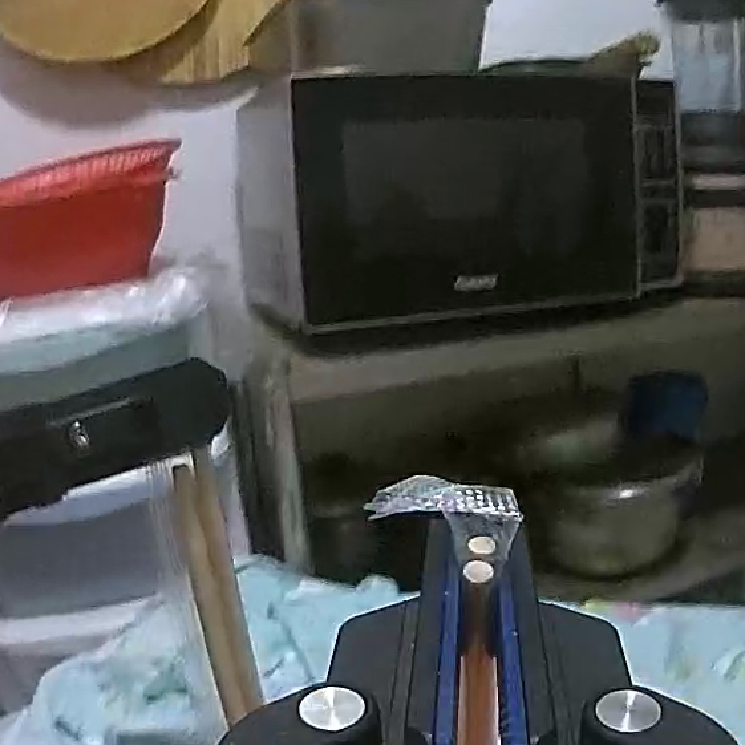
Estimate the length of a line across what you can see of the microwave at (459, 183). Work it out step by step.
Actual span ≈ 25.8 cm
Edges: (455, 74), (464, 321)
Span in the image = √((464 − 455)² + (321 − 74)²) = 247 px
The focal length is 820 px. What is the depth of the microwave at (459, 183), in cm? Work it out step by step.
Depth = focal length × actual span ÷ span in the image = 820 × 25.8 ÷ 247 = 85.7 cm
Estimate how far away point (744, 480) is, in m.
1.286
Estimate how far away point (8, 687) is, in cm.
79.1
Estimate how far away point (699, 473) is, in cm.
103.6
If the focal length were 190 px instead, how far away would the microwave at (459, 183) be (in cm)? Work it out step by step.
Depth = focal length × actual span ÷ span in the image = 190 × 25.8 ÷ 247 = 19.8 cm
